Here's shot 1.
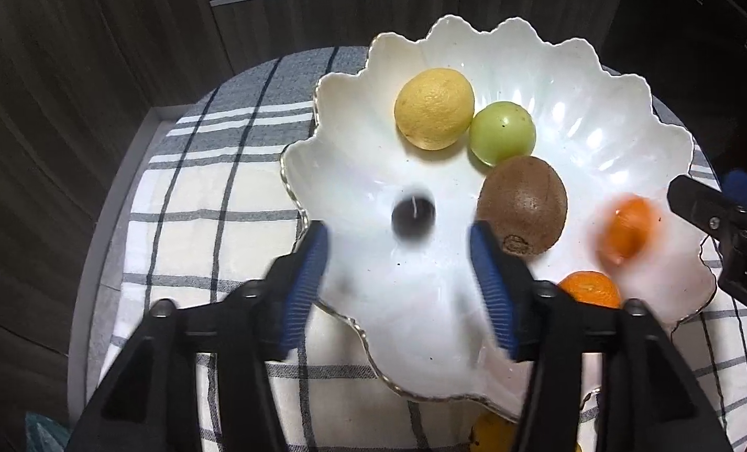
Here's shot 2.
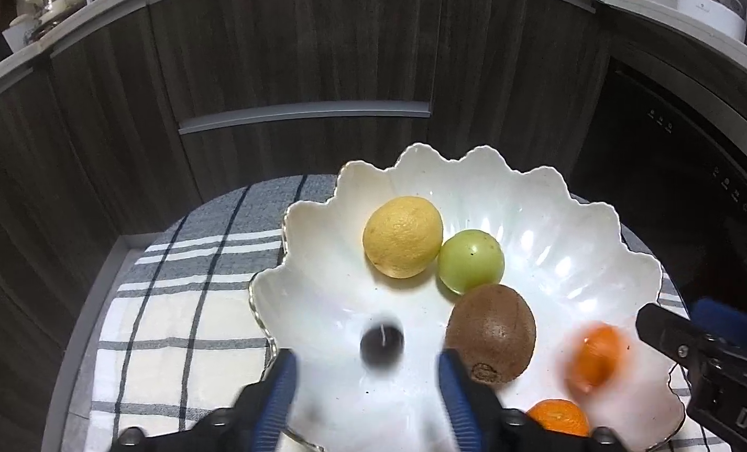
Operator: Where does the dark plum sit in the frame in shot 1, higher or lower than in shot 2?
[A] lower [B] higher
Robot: B
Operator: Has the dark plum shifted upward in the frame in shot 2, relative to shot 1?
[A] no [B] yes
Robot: A
